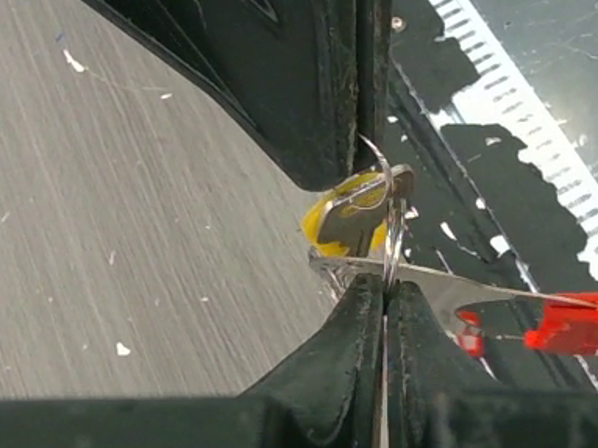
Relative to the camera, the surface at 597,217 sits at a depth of 16 in.
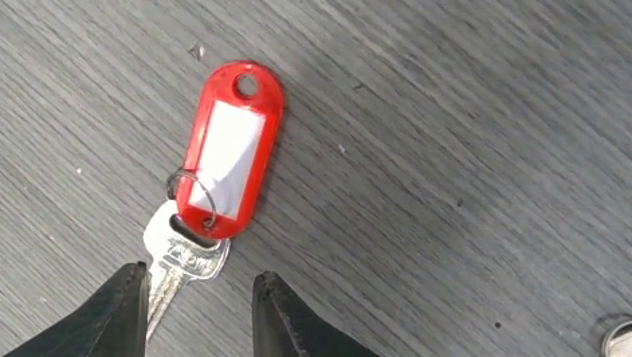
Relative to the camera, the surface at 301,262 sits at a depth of 6 in.
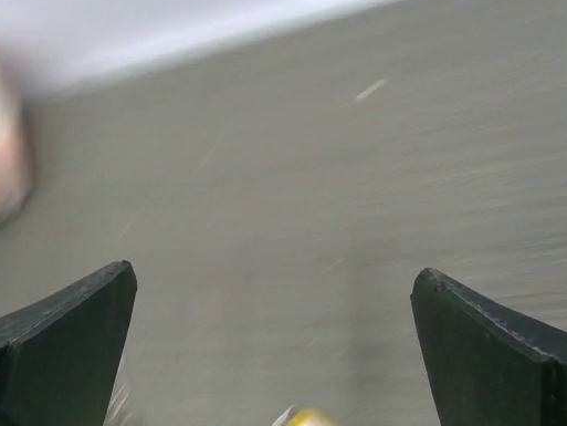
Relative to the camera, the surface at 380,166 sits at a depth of 15 in.
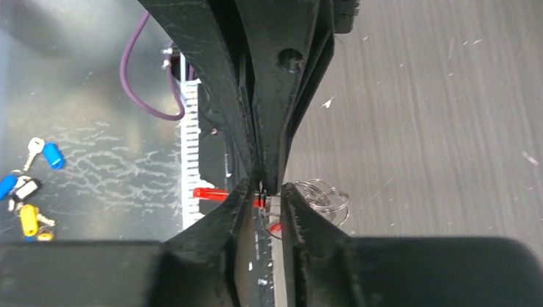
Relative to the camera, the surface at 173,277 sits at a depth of 2 in.
